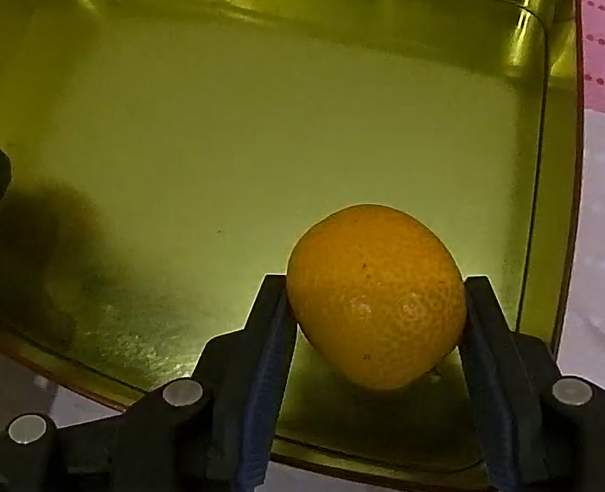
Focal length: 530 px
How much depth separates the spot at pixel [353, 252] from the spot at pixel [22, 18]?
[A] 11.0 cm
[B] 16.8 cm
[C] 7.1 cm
[A]
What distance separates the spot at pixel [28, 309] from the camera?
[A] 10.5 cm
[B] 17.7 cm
[B]
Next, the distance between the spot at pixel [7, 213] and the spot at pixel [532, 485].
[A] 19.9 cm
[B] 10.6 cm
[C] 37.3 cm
[A]
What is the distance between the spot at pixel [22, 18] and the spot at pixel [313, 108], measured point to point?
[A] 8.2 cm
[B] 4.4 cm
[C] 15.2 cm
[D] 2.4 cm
[C]
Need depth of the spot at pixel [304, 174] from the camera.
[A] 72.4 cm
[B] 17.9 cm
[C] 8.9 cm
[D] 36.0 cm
[B]
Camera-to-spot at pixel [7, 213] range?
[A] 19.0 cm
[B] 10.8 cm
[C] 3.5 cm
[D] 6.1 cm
[A]
